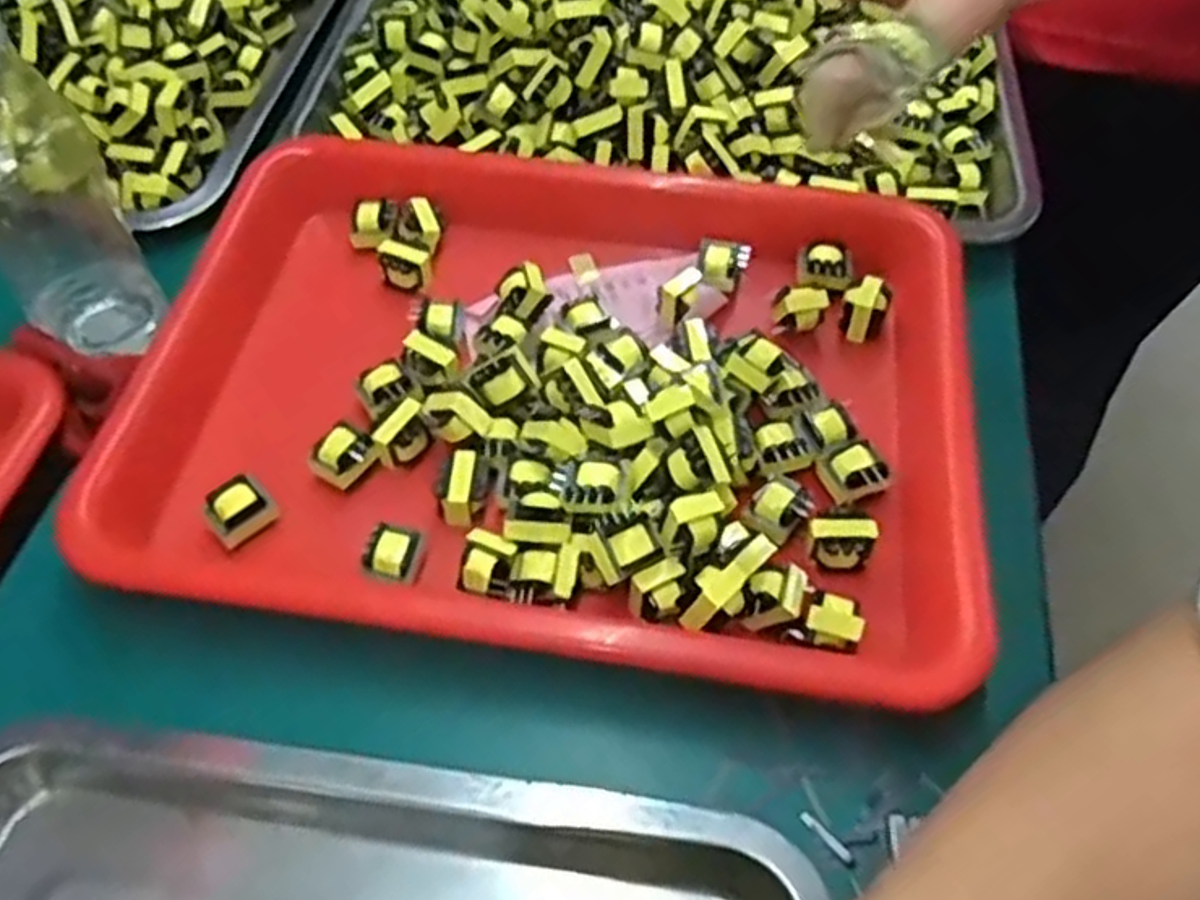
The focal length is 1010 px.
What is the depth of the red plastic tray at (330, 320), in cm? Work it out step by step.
Opposite edges: (60, 497), (998, 647)
Actual span ≈ 41.4 cm
Apparent span = √((998 − 60)² + (647 − 497)²) = 950 px
Distance from the camera = focal length × actual span ÷ apparent span = 1010 × 41.4 ÷ 950 = 44.0 cm
